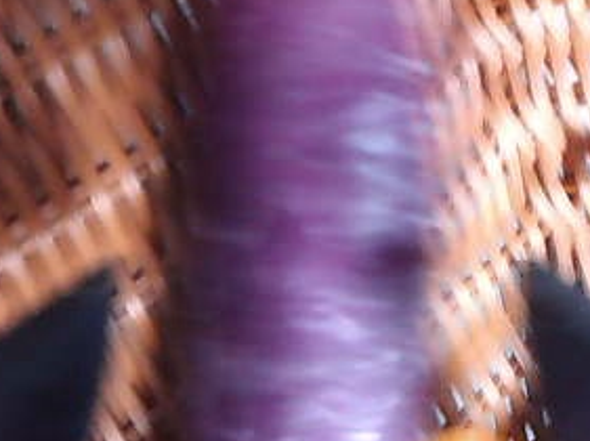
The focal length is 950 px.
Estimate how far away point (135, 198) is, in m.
0.173
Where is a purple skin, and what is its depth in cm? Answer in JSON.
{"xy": [301, 345], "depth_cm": 12.6}
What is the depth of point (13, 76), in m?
0.166
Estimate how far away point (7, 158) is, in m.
0.167
